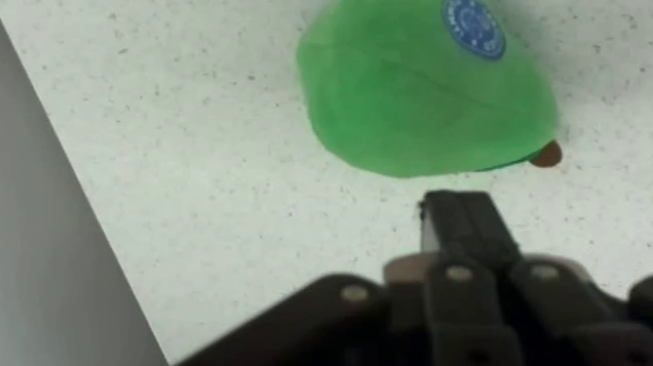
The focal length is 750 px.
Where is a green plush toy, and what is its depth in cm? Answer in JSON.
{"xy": [428, 93], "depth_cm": 20.5}
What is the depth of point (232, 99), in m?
0.31
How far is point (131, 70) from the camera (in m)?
0.31
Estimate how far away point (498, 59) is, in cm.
21.8
